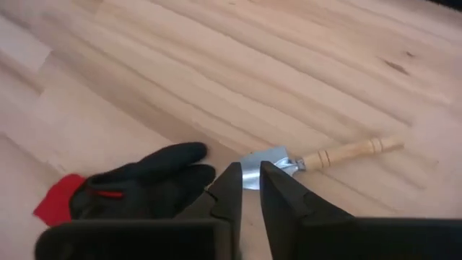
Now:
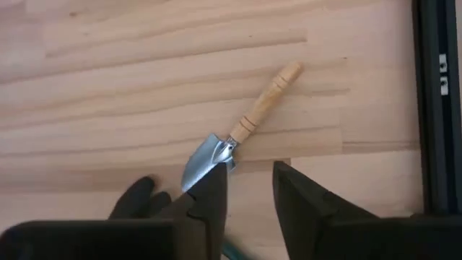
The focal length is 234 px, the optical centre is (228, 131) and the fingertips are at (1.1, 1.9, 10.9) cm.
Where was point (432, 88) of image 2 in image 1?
out of view
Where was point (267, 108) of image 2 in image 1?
[347, 157]
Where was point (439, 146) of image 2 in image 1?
out of view
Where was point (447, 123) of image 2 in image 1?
out of view
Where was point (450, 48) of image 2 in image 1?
out of view
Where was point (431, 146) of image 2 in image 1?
out of view
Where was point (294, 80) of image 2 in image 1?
[387, 151]
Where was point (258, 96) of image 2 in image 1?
[344, 142]
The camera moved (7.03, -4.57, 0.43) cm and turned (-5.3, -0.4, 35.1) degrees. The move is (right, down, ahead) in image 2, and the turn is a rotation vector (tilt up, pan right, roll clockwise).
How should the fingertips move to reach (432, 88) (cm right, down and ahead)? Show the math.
Match in image 1: out of view, so can't triangulate
Estimated depth ~ 19.2 cm
Right of the camera ~ 17.0 cm
Down from the camera ~ -3.6 cm
Offset = (right, down, depth) - fingertips = (17.0, -3.6, 19.2) - (1.1, 1.9, 10.9) = (15.9, -5.5, 8.3) cm
Would the fingertips close on that exact spot? no
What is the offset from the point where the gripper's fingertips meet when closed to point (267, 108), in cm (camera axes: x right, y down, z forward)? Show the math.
Match in image 1: (347, 157)
Lens distortion: small
Corrected for the turn = (347, 157) rotated by (5.3, 0.4, -35.1) degrees = (337, 62)
Disparity in x = 337 - 267 = 70 px
Pixels from centre = 337 - 228 = 109 px
Depth = (focal length * move right - pixels from centre * move ahead) / disparity = (234 * 7.03 - 109 * 0.43) / 70 = (1645.02 - 46.87) / 70 = 1598.15 / 70 = 22.8 cm
Right of the camera = (x - centre x) * depth / focal length = (267 - 228) * 22.8 / 234 = 3.8 cm
Down from the camera = (y - centre y) * depth / focal length = (108 - 131) * 22.8 / 234 = -2.2 cm
Offset = (right, down, depth) - fingertips = (3.8, -2.2, 22.8) - (1.1, 1.9, 10.9) = (2.7, -4.1, 11.9) cm
Would the fingertips close on that exact spot? no
